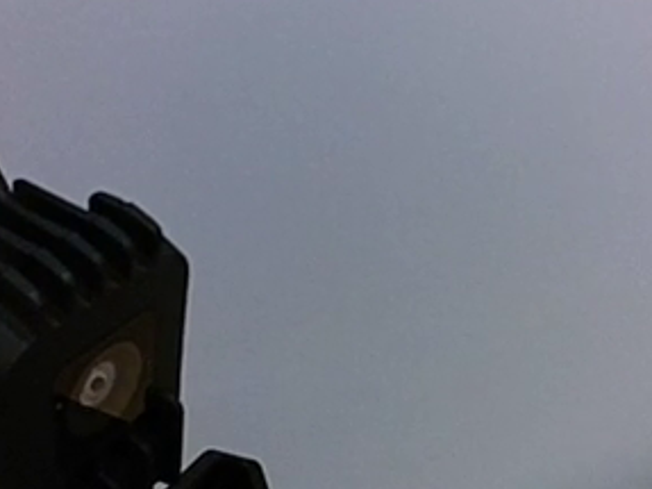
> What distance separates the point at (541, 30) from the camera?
0.567 metres.
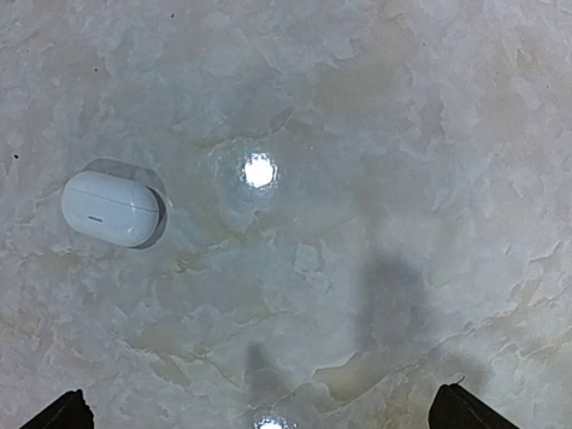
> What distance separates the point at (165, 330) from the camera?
0.242 metres.
